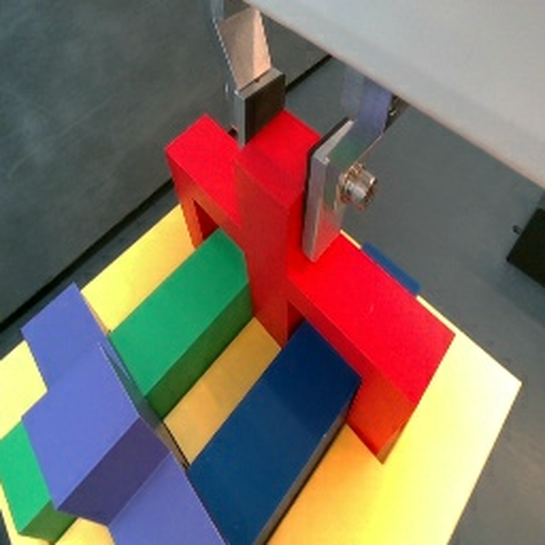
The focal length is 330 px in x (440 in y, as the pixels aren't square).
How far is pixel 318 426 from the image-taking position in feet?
0.497

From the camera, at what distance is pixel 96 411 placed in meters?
0.111

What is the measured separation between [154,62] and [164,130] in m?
0.050

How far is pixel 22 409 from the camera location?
0.635 ft

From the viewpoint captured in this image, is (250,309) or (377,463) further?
(250,309)

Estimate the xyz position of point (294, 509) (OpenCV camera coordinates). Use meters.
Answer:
(0.014, 0.086, 0.161)

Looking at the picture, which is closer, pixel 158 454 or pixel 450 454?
pixel 158 454

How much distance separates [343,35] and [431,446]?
0.519ft

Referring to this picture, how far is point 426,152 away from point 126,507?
35.7 cm

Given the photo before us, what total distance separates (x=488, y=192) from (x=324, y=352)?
25.6 cm

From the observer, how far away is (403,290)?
0.472 feet

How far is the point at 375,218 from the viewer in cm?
31.4

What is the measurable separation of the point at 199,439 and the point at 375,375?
9.9 cm

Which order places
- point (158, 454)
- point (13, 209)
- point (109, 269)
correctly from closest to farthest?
1. point (158, 454)
2. point (109, 269)
3. point (13, 209)

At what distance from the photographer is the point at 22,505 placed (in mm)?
145

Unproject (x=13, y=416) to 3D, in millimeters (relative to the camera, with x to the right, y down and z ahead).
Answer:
(-147, 62, 192)

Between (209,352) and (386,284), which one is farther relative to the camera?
(209,352)

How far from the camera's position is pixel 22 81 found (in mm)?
281

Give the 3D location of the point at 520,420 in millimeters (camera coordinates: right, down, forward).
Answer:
(172, 74, 223)

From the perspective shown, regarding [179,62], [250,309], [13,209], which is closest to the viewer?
[250,309]

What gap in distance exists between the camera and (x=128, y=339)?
7.03 inches

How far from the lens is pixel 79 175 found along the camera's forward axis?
0.303 m

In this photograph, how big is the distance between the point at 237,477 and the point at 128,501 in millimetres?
44
